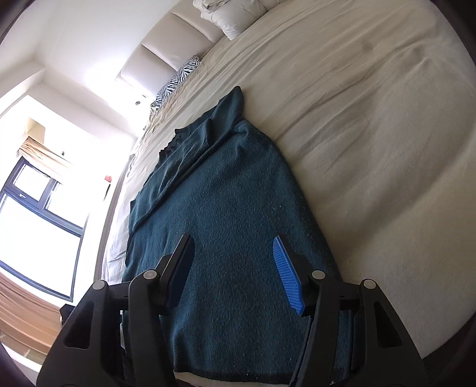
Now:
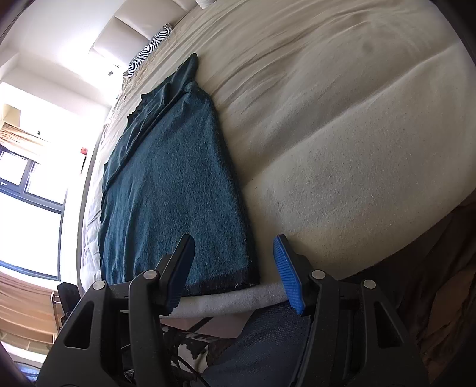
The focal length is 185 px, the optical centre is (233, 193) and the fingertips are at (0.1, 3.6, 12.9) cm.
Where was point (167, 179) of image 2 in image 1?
[221, 244]
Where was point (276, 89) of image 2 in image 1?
[363, 142]
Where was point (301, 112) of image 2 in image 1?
[403, 177]
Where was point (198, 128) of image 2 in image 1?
[265, 184]
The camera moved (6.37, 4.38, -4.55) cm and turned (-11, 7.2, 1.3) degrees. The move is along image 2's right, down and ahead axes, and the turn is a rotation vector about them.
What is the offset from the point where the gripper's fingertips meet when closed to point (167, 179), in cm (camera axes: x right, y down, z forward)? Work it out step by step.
Same point in image 1: (221, 244)
Lens distortion: too large to triangulate
Depth ≈ 28.9 cm
Right of the camera ≈ -10.9 cm
Down from the camera ≈ -2.2 cm
Offset = (right, down, depth) - fingertips = (-10.9, -2.2, 28.9) - (0.1, 3.6, 12.9) = (-11.0, -5.8, 16.0) cm
Between the fingers? no
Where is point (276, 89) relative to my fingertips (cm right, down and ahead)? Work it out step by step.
Same point in image 1: (363, 142)
Lens distortion: too large to triangulate
Depth ≈ 20.2 cm
Right of the camera ≈ 5.3 cm
Down from the camera ≈ -13.0 cm
Offset = (right, down, depth) - fingertips = (5.3, -13.0, 20.2) - (0.1, 3.6, 12.9) = (5.2, -16.6, 7.3) cm
Between the fingers? no
